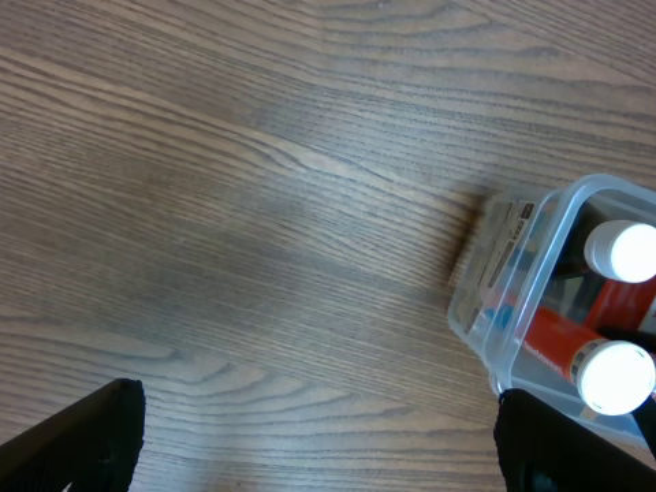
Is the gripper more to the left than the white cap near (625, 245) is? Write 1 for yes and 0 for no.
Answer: 1
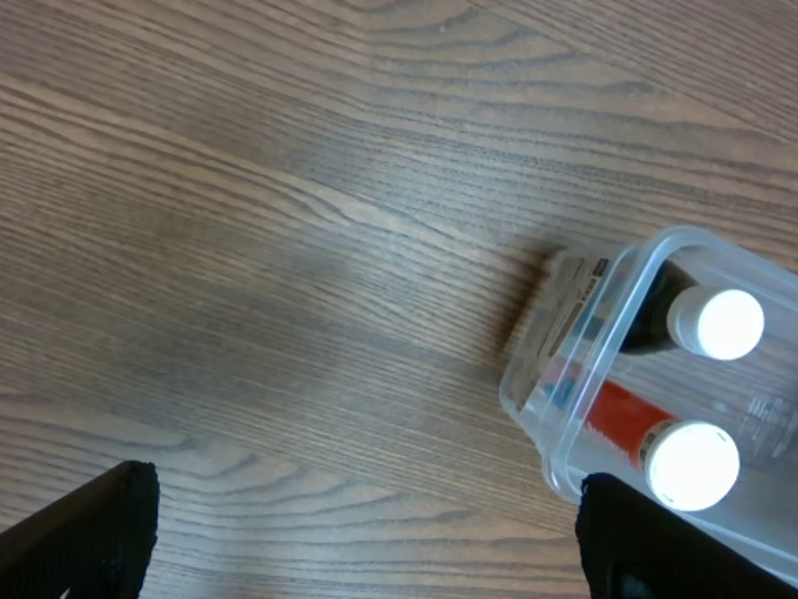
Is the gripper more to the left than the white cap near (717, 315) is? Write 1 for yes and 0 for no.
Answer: 1
